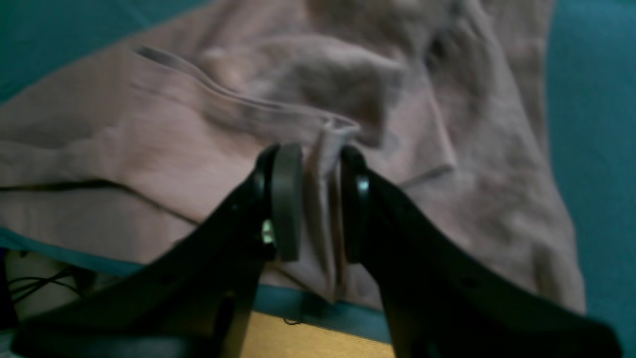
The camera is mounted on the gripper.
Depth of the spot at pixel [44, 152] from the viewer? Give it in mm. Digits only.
233
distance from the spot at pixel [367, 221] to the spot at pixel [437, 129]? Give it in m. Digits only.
0.056
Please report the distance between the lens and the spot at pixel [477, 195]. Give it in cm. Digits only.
11.2
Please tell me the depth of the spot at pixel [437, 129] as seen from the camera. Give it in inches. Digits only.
4.5
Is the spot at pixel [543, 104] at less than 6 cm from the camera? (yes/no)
No
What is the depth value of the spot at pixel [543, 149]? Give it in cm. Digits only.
11.5
